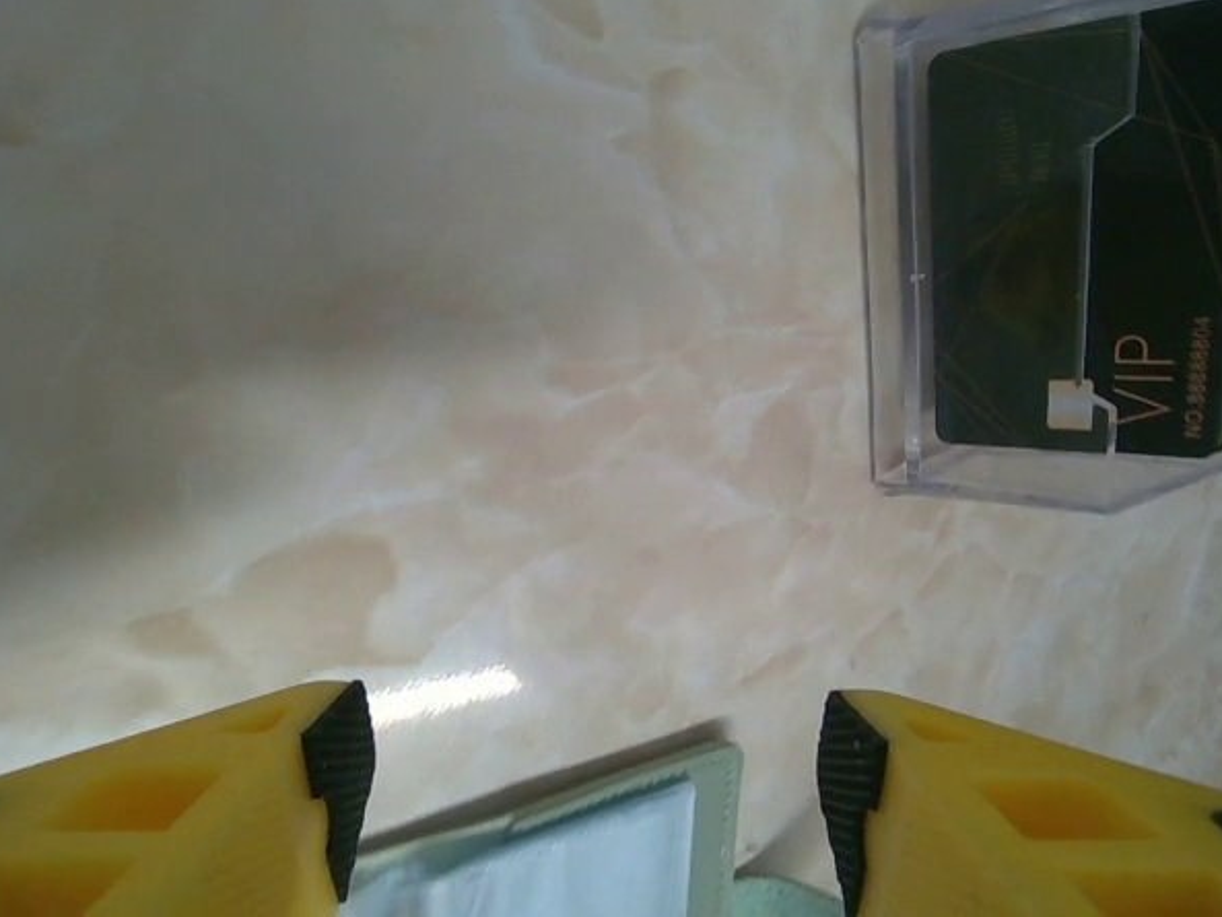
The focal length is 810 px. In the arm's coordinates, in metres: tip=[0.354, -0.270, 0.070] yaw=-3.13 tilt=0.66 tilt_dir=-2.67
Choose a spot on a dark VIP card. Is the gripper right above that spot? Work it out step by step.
Dark VIP card: pixel (1068, 238)
Going straight down, the gripper lands at: (417, 584)
Gap right in the picture ≈ 0.123 m
Gap up in the picture ≈ 0.060 m
Picture right, in the arm's axes = (cos(yaw), sin(yaw)) = (cos(-3.13), sin(-3.13)) = (-1.000, -0.012)
Picture up, in the arm's axes = (-sin(yaw), cos(yaw)) = (0.012, -1.000)
Move = gap right × picture right + gap up × picture up = 0.123 × (-1.000, -0.012) + 0.060 × (0.012, -1.000) = (-0.122, -0.061) m
Goal = tip + move = (0.354, -0.270) + (-0.122, -0.061) = (0.232, -0.331) m
Length of the move = √((-0.122)² + (-0.061)²) = 0.136 m
Lined up (within 0.02 m)? 0.136 ≥ 0.02, so no
